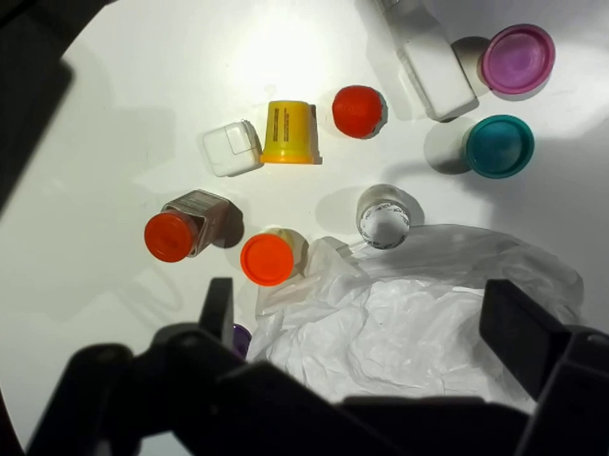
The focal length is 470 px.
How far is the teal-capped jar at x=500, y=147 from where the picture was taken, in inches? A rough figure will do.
15 inches
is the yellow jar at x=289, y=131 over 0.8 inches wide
yes
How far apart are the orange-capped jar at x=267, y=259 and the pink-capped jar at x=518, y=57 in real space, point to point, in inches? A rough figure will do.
10 inches
